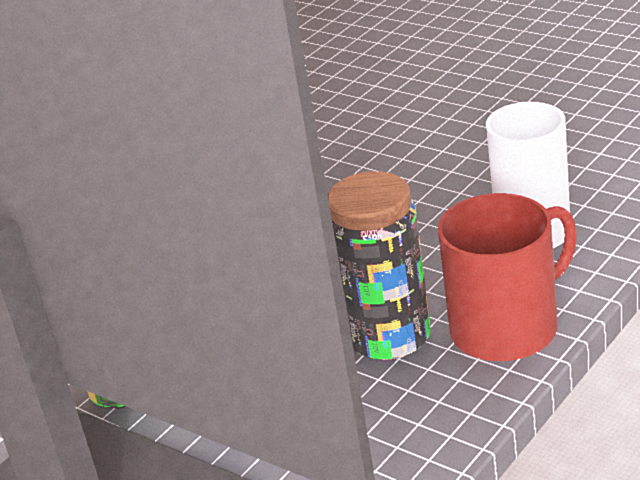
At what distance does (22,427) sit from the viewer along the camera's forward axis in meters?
0.904

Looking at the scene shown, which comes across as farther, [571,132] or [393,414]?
[571,132]

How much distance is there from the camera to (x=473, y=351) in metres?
1.087

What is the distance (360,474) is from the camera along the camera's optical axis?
75.5 cm

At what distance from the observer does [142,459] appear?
3.388 ft

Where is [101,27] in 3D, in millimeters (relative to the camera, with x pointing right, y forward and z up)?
(-107, 677, 104)

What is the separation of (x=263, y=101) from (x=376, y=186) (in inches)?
16.57

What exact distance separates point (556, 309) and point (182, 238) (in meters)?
0.451

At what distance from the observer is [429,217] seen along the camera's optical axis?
1262 mm

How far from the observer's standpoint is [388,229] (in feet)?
3.386

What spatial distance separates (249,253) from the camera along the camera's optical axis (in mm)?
706

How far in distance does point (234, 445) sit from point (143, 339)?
82mm

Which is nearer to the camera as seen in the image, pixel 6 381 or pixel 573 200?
pixel 6 381

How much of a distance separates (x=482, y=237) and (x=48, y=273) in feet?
1.342

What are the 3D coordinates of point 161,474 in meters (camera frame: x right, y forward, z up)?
(-0.117, 1.016, -0.172)

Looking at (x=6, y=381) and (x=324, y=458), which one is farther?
(x=6, y=381)

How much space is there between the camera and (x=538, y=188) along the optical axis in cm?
115.8
